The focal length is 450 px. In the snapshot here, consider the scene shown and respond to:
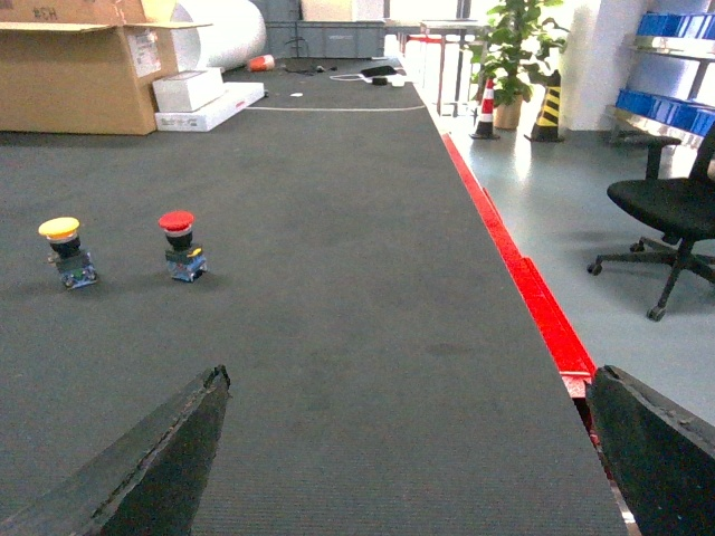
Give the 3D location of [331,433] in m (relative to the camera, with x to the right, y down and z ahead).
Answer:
(-0.027, 0.123, 0.351)

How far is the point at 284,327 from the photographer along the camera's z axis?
0.464 m

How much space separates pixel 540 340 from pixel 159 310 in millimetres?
402

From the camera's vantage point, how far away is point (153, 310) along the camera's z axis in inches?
19.14

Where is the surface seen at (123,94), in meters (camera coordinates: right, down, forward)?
(-0.588, -0.443, 1.086)

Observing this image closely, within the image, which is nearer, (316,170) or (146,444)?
(146,444)

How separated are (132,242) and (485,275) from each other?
19.02 inches

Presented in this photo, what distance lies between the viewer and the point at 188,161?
3.159ft

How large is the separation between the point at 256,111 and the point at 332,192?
746mm

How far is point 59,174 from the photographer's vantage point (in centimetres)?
88.6

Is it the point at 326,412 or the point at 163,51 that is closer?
the point at 326,412

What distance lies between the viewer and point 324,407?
373 mm

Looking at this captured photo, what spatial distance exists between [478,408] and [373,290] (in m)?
0.201

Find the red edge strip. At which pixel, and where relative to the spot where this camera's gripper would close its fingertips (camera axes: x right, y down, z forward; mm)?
(525, 280), offset (191, -17, 460)

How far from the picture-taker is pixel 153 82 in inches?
44.27

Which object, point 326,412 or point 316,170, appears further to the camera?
point 316,170

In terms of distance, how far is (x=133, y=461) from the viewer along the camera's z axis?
0.069m

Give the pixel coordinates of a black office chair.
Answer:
[665,211]

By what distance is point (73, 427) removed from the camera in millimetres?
354
